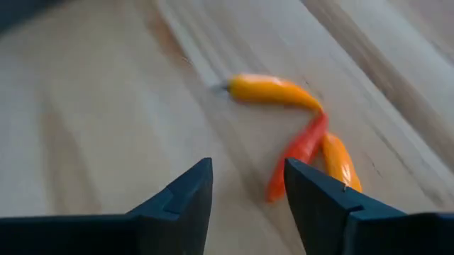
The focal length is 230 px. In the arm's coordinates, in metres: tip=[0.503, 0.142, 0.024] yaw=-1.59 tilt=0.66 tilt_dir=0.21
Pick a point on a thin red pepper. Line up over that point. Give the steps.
Thin red pepper: pixel (298, 152)
Where the gripper would land: (257, 171)
Error right in the image ≈ 0.023 m
Error up in the image ≈ 0.009 m
Image right, in the arm's axes = (cos(yaw), sin(yaw)) = (cos(-1.59), sin(-1.59)) = (-0.019, -1.000)
Image up, in the arm's axes = (-sin(yaw), cos(yaw)) = (1.000, -0.019)
Move = error right * image right + error up * image up = 0.023 * (-0.019, -1.000) + 0.009 * (1.000, -0.019) = (0.009, -0.023) m
New position = tip + move = (0.503, 0.142) + (0.009, -0.023) = (0.512, 0.119) m
Distance to move = sqrt(0.009^2 + (-0.023)^2) = 0.025 m
Lined up already (within 0.02 m)? 0.025 >= 0.02, so no
